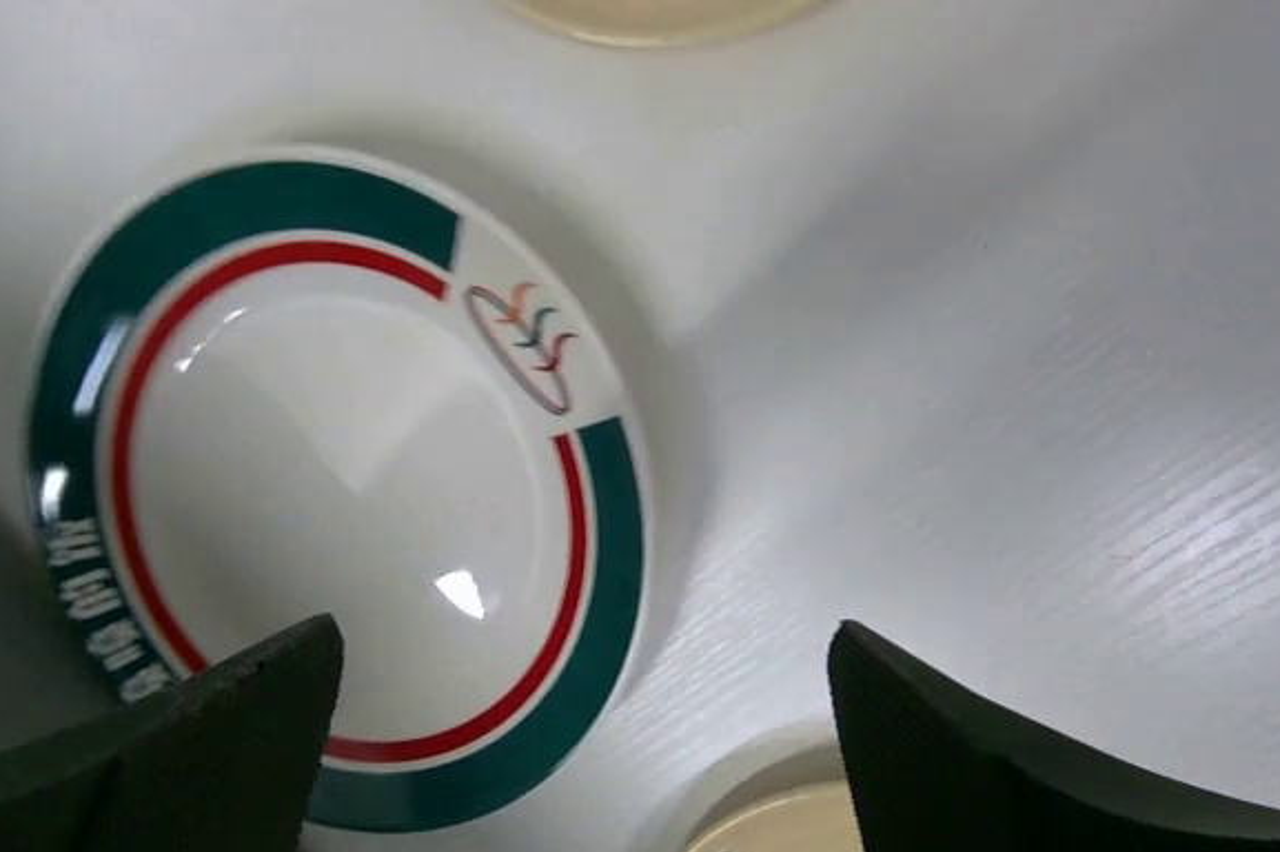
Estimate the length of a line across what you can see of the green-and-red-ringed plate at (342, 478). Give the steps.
Actual size ≈ 19.3 cm
Edges: (71, 277), (622, 677)
Apparent size = √((622 - 71)² + (677 - 277)²) = 681 px
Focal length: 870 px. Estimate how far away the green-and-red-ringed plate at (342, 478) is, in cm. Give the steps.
Depth = focal length · actual size / apparent size = 870 · 19.3 / 681 = 24.7 cm
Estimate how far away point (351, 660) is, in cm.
27.7
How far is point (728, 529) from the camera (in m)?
0.24
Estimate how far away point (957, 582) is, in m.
0.23
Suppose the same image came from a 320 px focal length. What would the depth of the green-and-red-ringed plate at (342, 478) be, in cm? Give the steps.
Depth = focal length · actual size / apparent size = 320 · 19.3 / 681 = 9.1 cm
